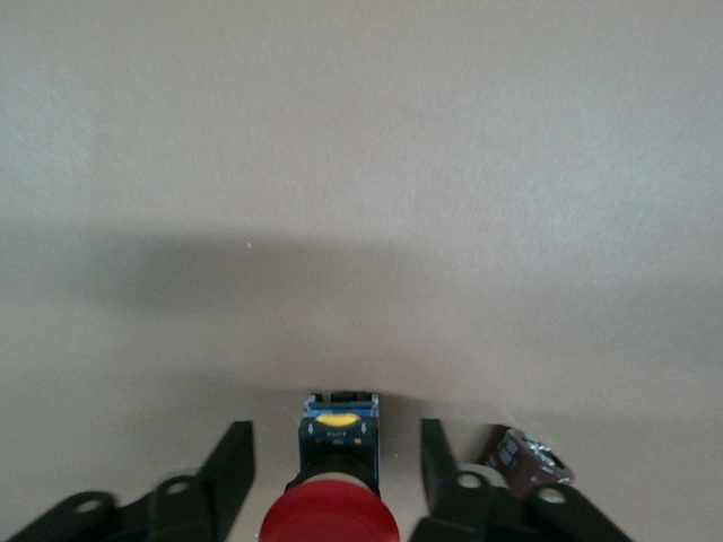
camera-to-point at (583, 80) minus camera-to-point at (592, 507)? Reply in plain English. The point at (583, 80) sits 7.3 cm further back.
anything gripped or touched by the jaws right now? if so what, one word Unclear
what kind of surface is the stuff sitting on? a plain, smooth greyish-beige surface
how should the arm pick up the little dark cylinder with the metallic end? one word Gently
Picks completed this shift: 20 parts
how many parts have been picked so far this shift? 20 parts have been picked so far this shift.
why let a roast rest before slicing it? Resting helps the meat hold on to its juices when it's cut.
Distance between the point at (592, 507) and the small dark cylinder at pixel (522, 460) please
Reply in plain English. 7.3 cm
distance camera the small dark cylinder at pixel (522, 460)
Reply in plain English. The depth is 17.1 cm.
